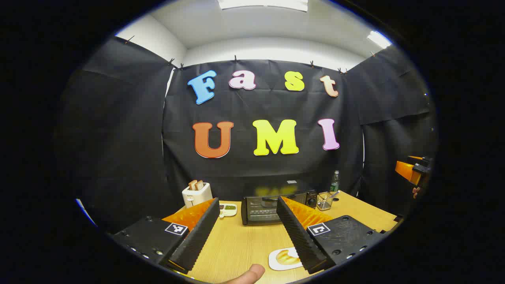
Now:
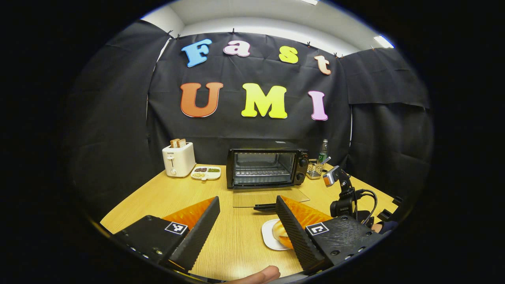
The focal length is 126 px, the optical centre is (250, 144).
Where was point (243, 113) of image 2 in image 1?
[255, 153]
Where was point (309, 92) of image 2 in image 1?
[319, 121]
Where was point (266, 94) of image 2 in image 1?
[276, 130]
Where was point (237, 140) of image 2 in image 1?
[252, 177]
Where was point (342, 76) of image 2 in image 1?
[349, 95]
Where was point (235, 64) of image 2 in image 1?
[242, 99]
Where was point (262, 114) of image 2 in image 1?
[274, 152]
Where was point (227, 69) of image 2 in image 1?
[235, 105]
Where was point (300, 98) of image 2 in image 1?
[310, 129]
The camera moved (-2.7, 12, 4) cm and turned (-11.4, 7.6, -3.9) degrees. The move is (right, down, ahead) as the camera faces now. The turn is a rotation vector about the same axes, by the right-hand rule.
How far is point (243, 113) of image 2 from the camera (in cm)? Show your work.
Match in image 1: (255, 153)
Lens distortion: too large to triangulate
Depth ~ 84.4 cm
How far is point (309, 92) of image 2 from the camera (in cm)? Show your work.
Match in image 1: (319, 121)
Lens distortion: too large to triangulate
Depth ~ 83.9 cm
